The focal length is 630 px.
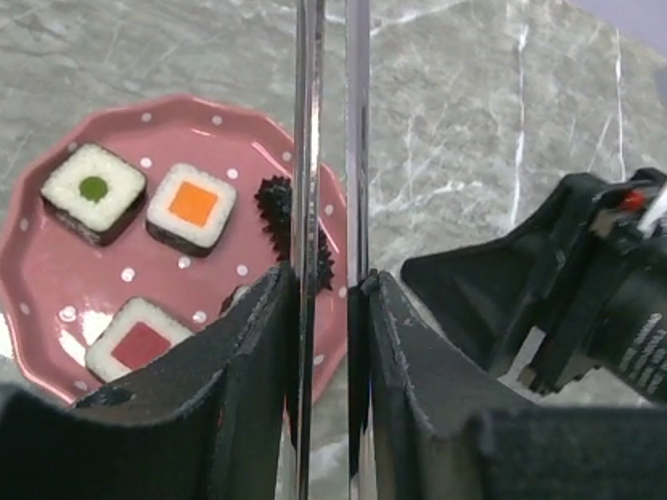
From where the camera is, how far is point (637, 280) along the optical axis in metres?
0.246

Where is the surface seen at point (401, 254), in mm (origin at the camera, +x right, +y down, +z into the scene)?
(44, 3, 411)

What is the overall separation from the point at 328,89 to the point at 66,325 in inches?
8.90

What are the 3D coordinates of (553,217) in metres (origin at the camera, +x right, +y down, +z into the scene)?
(0.088, -0.013, 0.248)

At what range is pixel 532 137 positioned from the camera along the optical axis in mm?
481

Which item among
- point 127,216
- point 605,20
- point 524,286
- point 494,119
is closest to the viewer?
point 524,286

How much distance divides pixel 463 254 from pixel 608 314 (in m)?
0.069

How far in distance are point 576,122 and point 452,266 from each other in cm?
27.3

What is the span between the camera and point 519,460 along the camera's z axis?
3.4cm

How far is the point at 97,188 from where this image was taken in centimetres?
32.8

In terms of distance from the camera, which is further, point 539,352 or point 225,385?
point 539,352

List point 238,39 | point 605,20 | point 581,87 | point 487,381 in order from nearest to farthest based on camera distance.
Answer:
point 487,381, point 238,39, point 581,87, point 605,20

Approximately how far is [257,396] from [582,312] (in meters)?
0.182

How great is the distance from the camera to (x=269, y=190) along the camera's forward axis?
1.202 ft

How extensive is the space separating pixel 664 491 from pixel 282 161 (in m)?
0.367

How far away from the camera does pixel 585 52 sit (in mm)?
534

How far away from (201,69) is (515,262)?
0.808ft

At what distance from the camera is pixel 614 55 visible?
0.546 metres

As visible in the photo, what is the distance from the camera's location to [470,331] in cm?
29.1

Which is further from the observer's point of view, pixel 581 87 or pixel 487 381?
pixel 581 87

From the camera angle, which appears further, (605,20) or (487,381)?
(605,20)

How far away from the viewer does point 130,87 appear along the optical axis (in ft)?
1.267

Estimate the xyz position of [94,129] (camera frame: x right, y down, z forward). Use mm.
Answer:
(-133, -67, 349)
